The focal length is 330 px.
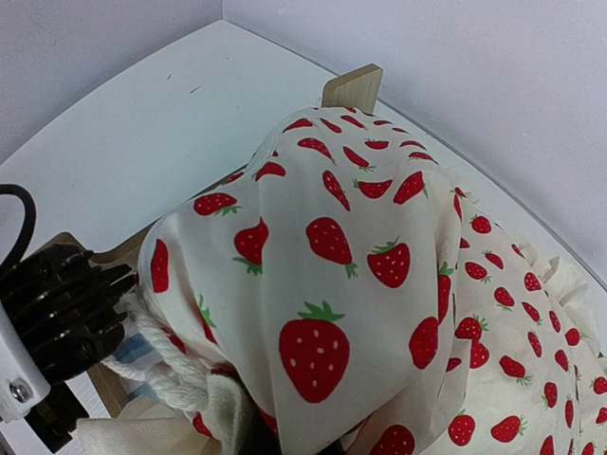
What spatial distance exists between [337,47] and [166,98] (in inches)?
11.73

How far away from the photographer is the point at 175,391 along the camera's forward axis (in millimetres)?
84

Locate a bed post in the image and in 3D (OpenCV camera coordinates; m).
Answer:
[353,88], at (0.054, -0.134, 0.291)

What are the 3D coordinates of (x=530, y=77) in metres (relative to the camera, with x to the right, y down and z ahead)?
(0.308, -0.199, 0.321)

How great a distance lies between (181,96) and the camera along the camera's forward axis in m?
0.458

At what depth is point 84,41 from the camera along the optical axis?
400 millimetres

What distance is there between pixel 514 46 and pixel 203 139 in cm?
43.7

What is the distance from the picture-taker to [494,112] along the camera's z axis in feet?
1.300

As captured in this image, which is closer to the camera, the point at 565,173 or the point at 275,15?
the point at 565,173

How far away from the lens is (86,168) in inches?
15.08

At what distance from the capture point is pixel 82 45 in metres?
0.400

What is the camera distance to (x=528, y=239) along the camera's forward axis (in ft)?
1.346

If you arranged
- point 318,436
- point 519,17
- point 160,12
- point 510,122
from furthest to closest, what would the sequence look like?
point 160,12, point 510,122, point 519,17, point 318,436

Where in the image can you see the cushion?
[322, 246]

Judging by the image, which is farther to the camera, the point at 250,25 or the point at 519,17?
the point at 250,25

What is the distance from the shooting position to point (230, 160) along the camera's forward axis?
1.346 feet

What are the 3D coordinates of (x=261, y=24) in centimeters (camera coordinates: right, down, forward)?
(-7.1, -40.8, 56.2)

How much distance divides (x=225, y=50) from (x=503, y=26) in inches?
17.89

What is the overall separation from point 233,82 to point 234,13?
0.245 meters
